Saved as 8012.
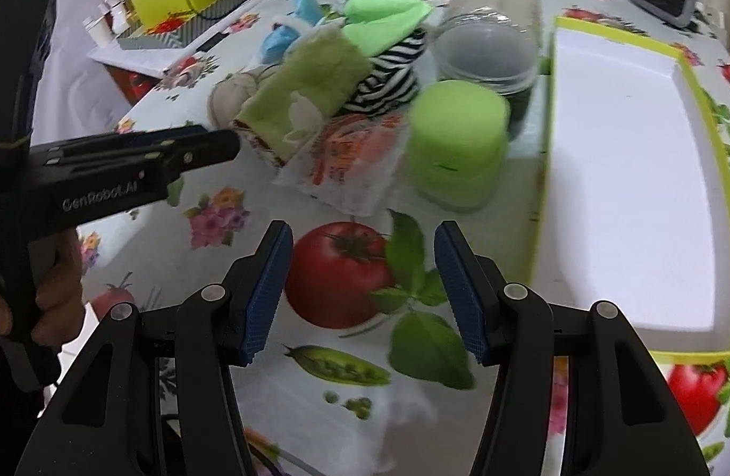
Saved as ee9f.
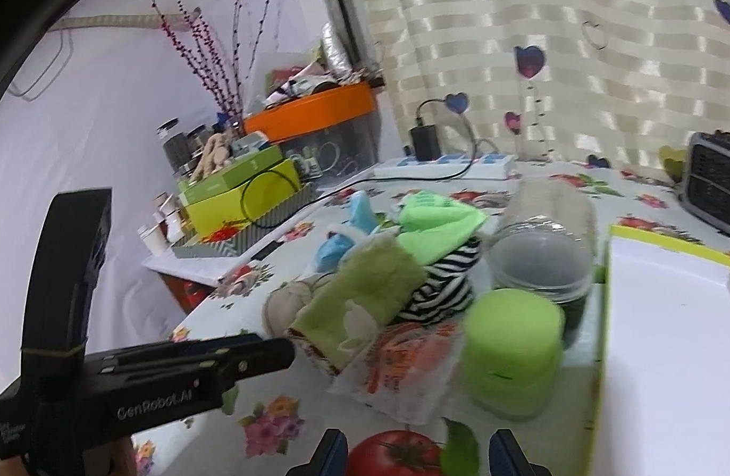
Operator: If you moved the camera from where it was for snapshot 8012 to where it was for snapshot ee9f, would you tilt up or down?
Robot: up
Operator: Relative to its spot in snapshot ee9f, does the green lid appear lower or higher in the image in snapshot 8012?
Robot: higher
